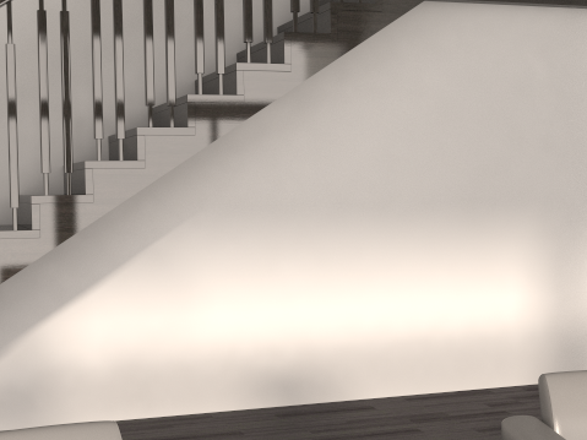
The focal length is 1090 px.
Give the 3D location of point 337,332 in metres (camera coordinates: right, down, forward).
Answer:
(0.30, 0.75, 7.23)

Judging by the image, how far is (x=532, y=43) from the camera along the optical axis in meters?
7.64

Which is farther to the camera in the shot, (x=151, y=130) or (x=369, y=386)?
(x=369, y=386)

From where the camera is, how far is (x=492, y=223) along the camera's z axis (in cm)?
757

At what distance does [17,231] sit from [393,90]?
2.85 metres

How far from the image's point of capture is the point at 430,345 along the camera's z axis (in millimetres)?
7446

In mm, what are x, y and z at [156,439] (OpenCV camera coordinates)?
(-789, 1262, 6259)

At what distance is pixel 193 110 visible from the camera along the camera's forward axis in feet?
19.3

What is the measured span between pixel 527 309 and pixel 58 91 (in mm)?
3553

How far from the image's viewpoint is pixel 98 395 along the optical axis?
675cm

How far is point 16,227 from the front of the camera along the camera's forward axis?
562 cm

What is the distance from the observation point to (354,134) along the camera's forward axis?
23.7ft

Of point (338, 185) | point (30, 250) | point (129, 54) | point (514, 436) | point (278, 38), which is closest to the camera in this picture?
point (514, 436)

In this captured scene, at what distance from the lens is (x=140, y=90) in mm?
6785

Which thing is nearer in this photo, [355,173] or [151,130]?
[151,130]

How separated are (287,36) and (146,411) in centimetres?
253

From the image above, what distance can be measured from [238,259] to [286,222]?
40cm

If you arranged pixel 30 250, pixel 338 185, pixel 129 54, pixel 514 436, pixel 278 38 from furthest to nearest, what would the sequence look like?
1. pixel 338 185
2. pixel 129 54
3. pixel 278 38
4. pixel 30 250
5. pixel 514 436

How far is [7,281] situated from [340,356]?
2200mm

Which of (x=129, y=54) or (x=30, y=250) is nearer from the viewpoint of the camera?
(x=30, y=250)

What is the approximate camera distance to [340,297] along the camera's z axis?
23.7 feet

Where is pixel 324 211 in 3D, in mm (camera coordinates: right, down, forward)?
(204, -56, 7181)

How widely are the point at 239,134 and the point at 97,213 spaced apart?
152 cm
